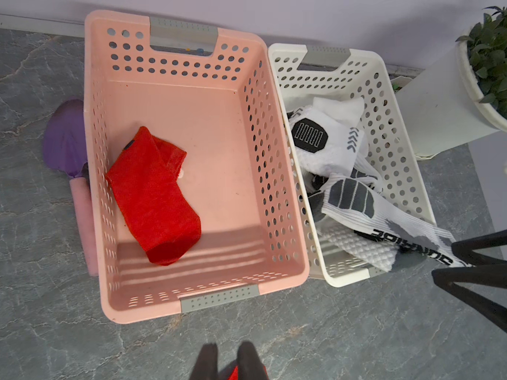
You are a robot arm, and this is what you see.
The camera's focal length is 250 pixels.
> Which way would a fan aimed from the white sock located at x=353, y=204 at the red sock located at x=162, y=221 push the air, left or right as seen by the camera?
Left.
> Which edge should a side-to-side scan start from, left or right, if the red sock located at x=162, y=221 is meant to come ahead of the white sock located at x=353, y=204?
Left.
